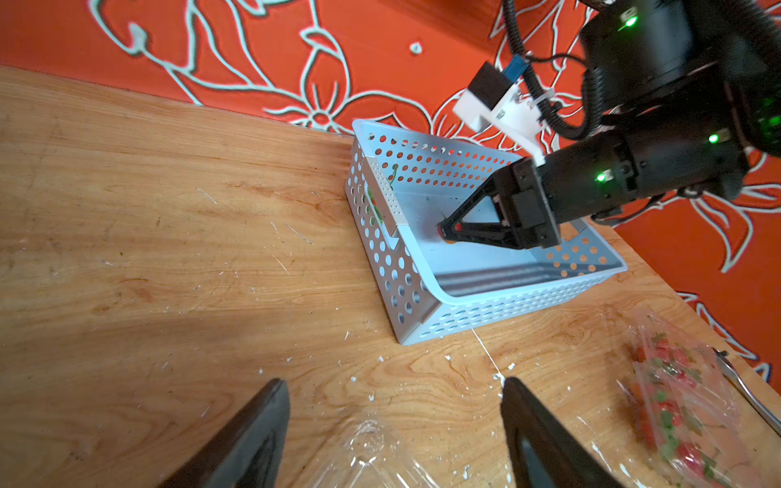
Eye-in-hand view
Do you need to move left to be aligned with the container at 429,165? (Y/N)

N

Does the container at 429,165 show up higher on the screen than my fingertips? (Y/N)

Y

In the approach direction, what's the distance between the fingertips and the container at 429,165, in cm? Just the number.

29.4

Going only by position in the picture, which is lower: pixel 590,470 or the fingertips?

pixel 590,470

